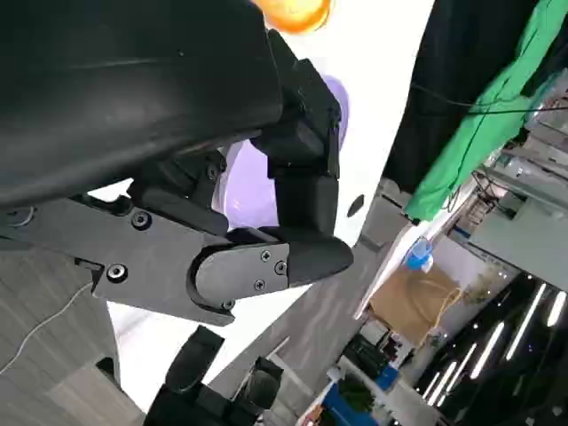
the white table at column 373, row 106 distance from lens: 53 centimetres.
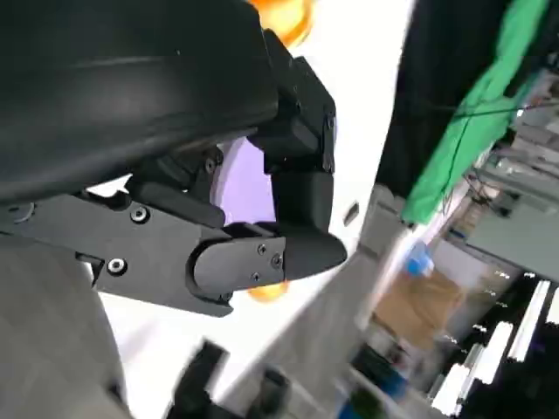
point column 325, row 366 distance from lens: 477 centimetres.
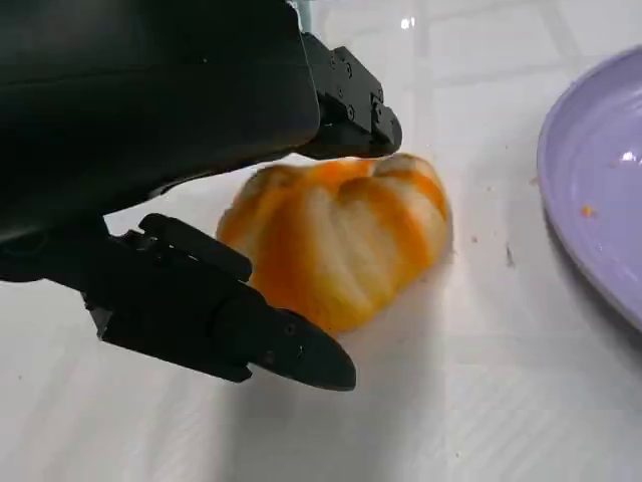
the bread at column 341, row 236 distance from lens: 15 centimetres.
